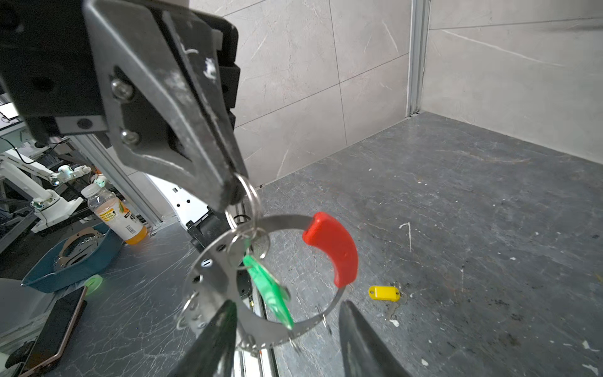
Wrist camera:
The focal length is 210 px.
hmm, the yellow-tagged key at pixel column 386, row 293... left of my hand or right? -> My answer: right.
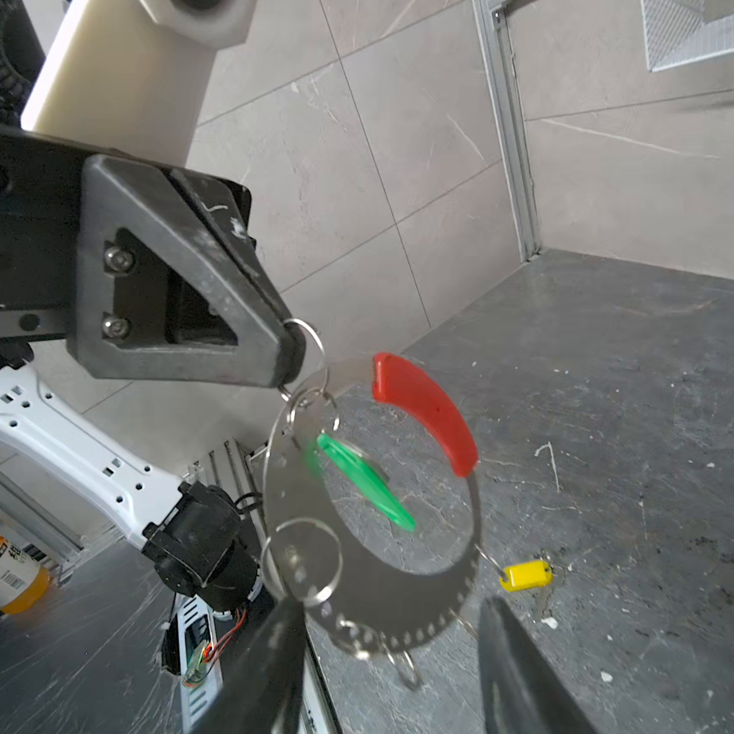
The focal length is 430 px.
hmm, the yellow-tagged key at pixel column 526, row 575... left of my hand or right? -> My answer: right.
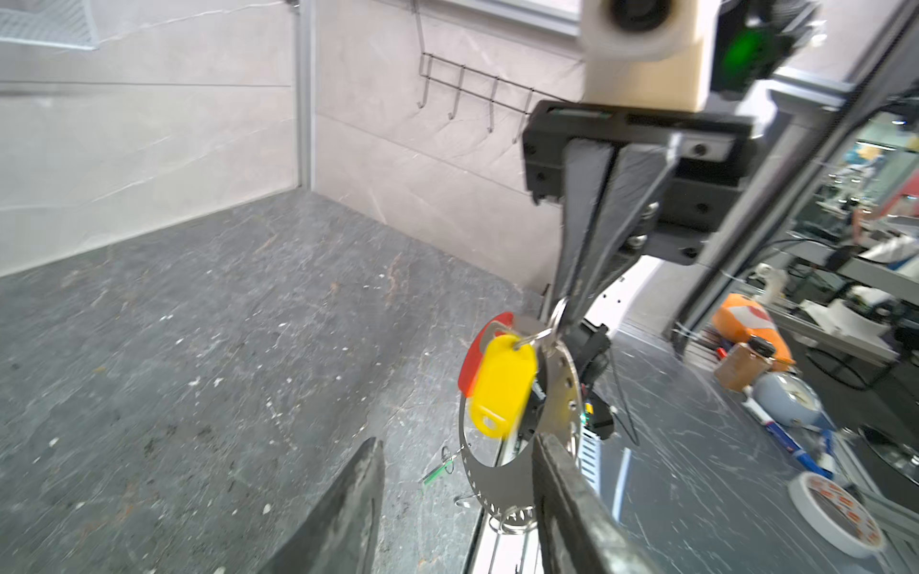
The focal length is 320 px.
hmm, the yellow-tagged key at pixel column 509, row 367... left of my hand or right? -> My answer: right.
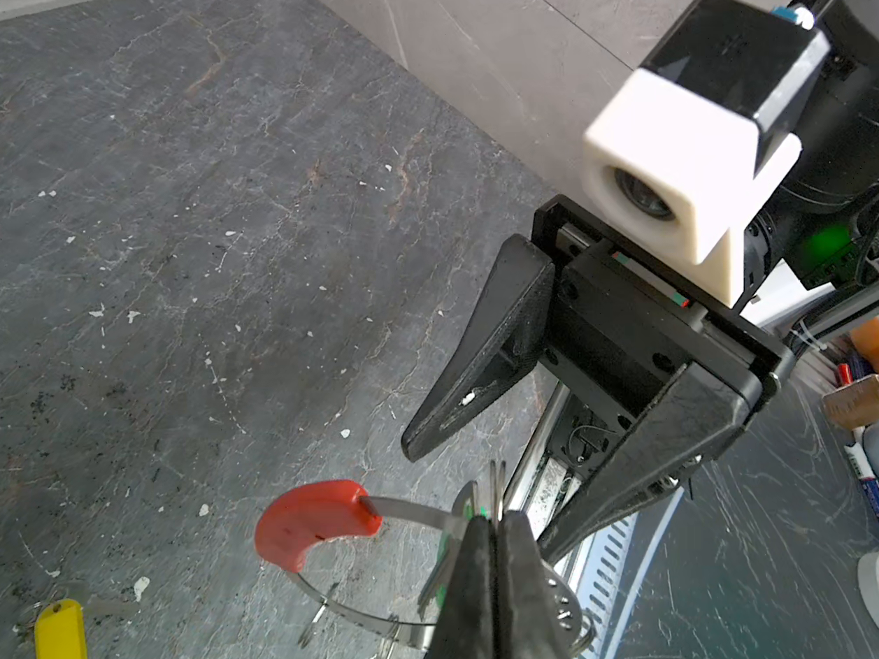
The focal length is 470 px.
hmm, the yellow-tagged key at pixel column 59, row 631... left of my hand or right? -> My answer: left.
